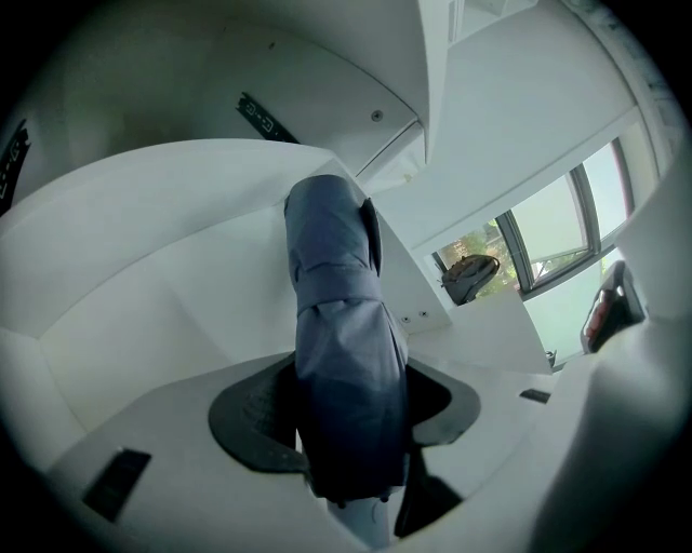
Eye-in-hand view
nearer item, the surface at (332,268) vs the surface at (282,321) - The surface at (332,268).
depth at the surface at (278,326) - 5 in.
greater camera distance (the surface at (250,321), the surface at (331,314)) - The surface at (250,321).
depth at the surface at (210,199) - 4 in.
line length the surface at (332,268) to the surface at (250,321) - 3 in.
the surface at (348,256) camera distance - 4 in.
